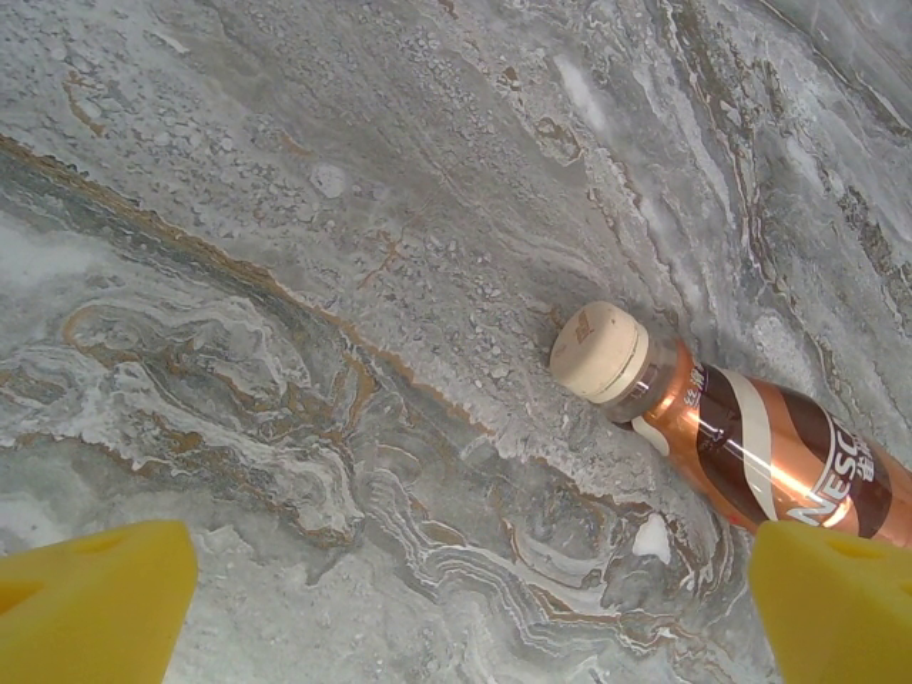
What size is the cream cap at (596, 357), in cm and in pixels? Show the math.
Actual size ≈ 3.0 cm
Endpoints: (576, 392), (624, 312)
Size in the image = √((624 - 576)² + (392 - 312)²) = 93 px
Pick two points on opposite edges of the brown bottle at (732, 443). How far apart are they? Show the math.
Actual size ≈ 4.5 cm
Endpoints: (708, 496), (763, 380)
Size in the image = √((763 - 708)² + (496 - 380)²) = 128 px
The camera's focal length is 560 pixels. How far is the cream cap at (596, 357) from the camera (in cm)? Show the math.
Depth = focal length × actual size / size in the image = 560 × 3.0 / 93 = 18.1 cm
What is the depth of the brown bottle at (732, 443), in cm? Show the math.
Depth = focal length × actual size / size in the image = 560 × 4.5 / 128 = 19.7 cm
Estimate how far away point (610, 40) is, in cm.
23.3
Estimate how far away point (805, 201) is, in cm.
29.5
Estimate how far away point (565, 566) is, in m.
0.198
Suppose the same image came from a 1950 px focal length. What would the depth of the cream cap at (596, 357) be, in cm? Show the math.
Depth = focal length × actual size / size in the image = 1950 × 3.0 / 93 = 62.9 cm
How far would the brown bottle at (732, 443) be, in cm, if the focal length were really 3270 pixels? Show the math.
Depth = focal length × actual size / size in the image = 3270 × 4.5 / 128 = 115.0 cm
